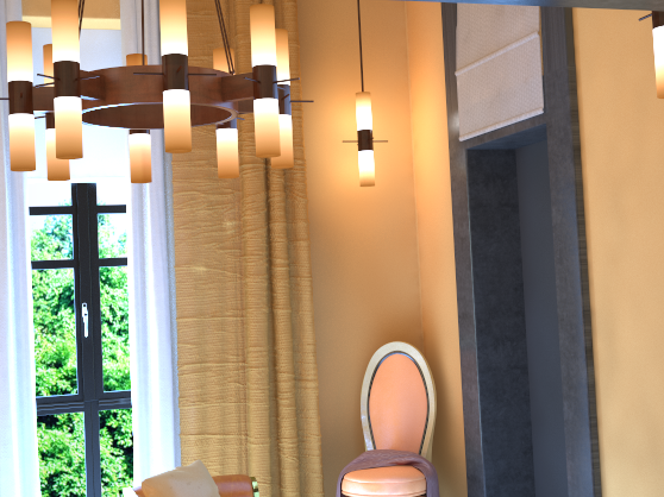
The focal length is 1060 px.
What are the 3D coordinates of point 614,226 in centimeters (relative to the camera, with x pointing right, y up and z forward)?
(114, 9, 425)

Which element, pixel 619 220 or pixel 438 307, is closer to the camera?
pixel 619 220

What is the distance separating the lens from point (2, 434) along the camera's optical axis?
536 cm

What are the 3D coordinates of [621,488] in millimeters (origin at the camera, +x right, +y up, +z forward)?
(1173, -970, 4285)

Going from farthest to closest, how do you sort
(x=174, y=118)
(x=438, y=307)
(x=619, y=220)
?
(x=438, y=307) → (x=619, y=220) → (x=174, y=118)

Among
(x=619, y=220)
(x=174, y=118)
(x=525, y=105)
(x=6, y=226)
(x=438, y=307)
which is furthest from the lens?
(x=438, y=307)

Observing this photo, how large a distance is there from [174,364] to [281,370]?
58cm

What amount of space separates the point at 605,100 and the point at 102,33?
301cm

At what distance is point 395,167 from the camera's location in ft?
20.5

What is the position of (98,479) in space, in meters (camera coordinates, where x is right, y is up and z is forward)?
(-1.30, -1.28, 5.90)

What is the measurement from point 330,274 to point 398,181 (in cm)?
69

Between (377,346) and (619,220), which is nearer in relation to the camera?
(619,220)

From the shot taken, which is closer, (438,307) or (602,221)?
(602,221)

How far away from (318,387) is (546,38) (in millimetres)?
2440

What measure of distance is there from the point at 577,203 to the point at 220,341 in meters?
2.19

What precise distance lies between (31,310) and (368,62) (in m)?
2.38

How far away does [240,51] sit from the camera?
5.77 meters

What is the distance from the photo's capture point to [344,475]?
558 centimetres

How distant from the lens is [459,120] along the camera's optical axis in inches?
217

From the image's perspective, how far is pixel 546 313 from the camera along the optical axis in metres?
5.32

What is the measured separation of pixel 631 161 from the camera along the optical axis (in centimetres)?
412

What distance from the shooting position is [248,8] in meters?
5.79

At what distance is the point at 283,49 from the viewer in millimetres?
4045
